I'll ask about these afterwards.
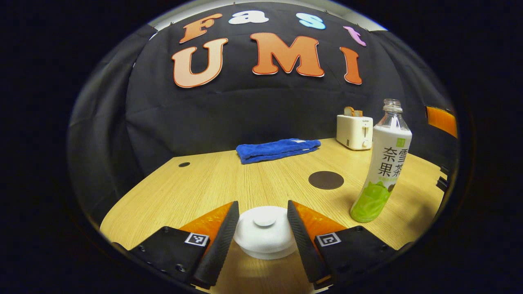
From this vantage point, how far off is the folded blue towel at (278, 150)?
543 mm
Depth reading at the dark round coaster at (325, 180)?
313 mm
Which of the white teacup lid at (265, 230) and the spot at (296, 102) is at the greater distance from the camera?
The spot at (296, 102)
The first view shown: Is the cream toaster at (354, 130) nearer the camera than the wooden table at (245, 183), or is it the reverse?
The wooden table
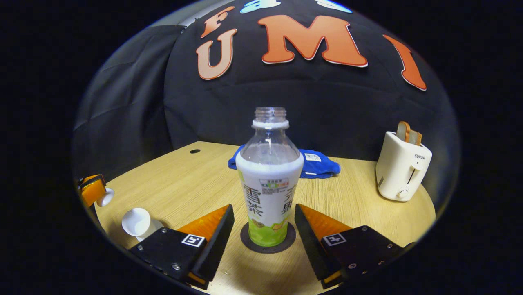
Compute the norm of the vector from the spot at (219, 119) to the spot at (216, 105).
79 mm
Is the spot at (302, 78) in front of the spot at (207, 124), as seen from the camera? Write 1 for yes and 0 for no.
1
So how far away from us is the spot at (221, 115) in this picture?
622 mm
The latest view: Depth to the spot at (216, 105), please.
604 mm
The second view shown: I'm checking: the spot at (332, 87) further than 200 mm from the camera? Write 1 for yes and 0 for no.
1
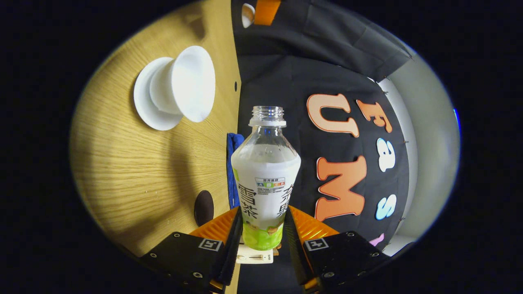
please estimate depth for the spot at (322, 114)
567 mm
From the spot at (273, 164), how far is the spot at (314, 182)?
503 mm
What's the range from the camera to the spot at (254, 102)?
576 mm
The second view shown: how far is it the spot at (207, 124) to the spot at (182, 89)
303 mm
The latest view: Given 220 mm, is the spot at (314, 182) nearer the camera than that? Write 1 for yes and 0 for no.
0
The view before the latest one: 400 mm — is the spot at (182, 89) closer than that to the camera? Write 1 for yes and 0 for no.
0
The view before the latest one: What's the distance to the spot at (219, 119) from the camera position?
632 mm
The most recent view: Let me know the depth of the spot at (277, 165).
86 mm
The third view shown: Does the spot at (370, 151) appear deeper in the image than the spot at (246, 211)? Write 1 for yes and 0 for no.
1
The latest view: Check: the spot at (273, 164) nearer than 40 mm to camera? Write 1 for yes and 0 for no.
0
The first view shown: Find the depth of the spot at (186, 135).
600 mm
